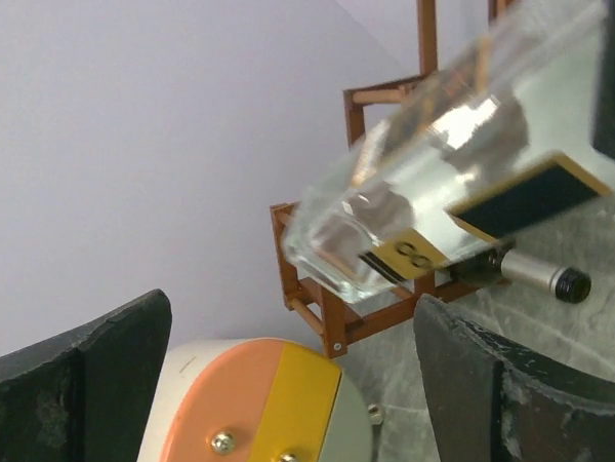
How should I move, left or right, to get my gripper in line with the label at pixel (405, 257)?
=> Easy: right.
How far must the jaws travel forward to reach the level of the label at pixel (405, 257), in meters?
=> Still 0.049 m.
